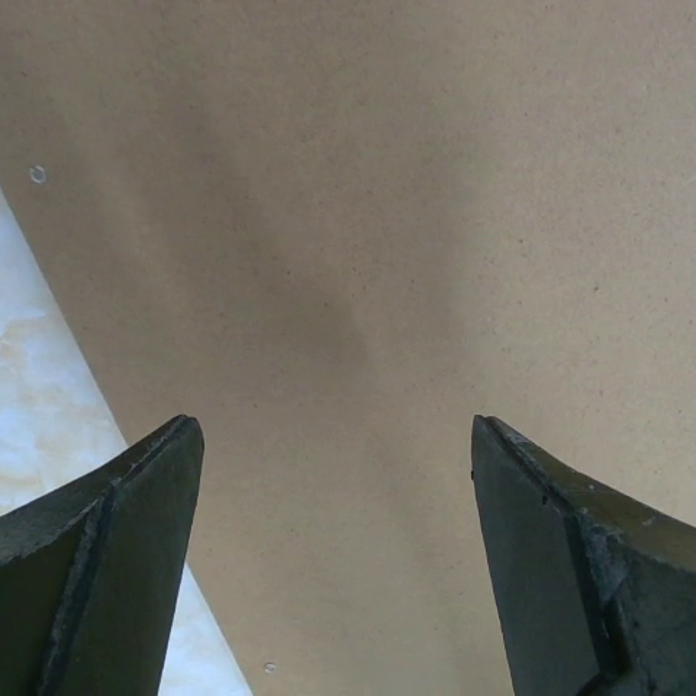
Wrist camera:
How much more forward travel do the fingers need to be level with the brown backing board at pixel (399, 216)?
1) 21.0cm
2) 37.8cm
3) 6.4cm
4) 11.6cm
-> 3) 6.4cm
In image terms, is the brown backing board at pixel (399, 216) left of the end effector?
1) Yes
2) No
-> 2) No
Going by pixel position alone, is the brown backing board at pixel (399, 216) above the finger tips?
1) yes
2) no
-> 1) yes
